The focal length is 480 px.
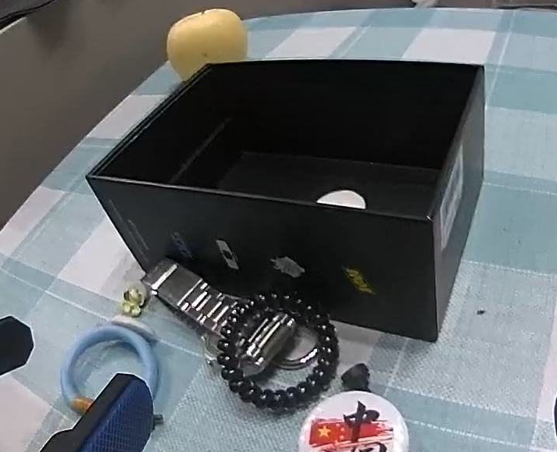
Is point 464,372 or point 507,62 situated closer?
point 464,372

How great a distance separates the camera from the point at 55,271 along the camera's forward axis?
304mm

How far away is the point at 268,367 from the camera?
0.687 feet

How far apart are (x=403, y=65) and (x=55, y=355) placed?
0.819ft

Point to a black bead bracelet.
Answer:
(280, 359)

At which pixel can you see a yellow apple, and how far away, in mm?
[208, 43], 398 mm

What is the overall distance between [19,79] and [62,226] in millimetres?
200

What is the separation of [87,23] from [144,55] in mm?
94

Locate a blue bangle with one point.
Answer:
[112, 359]

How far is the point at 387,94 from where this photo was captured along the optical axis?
25.1cm

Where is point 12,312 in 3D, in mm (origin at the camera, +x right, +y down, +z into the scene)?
(-182, 56, 287)

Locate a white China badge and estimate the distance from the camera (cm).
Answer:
(351, 449), 16.5 cm

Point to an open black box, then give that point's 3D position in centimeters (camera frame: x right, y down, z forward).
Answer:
(312,176), at (2.1, -3.1, 29.9)

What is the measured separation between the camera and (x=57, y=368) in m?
0.242

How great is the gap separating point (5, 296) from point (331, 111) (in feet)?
0.841

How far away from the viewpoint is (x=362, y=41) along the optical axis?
0.444 meters

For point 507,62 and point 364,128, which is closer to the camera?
point 364,128

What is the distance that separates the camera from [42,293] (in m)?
0.292

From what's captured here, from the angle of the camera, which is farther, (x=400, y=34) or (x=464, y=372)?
(x=400, y=34)

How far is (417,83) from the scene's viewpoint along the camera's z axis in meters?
0.238

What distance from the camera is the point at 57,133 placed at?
0.479 meters

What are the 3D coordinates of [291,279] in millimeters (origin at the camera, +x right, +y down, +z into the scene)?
(6, 23, 208)

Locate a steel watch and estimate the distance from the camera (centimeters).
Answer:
(218, 308), 21.8 centimeters
